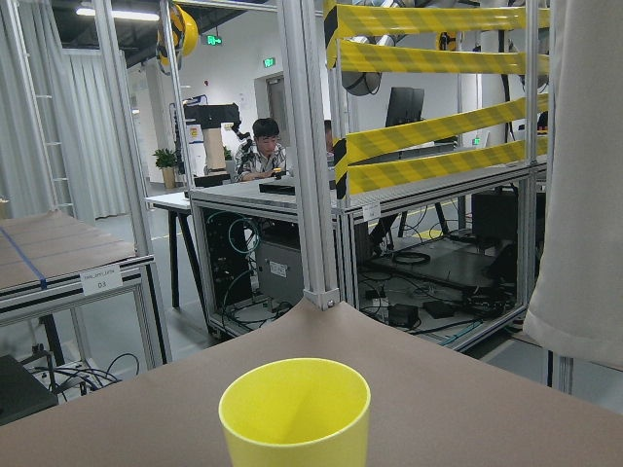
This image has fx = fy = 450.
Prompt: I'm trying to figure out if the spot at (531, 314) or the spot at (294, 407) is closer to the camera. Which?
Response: the spot at (294, 407)

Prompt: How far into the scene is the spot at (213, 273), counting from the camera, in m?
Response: 2.386 meters

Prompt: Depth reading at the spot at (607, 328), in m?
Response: 0.856 meters

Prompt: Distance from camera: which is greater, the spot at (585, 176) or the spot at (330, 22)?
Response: the spot at (330, 22)

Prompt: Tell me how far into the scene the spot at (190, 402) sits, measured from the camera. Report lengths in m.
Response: 0.393 meters

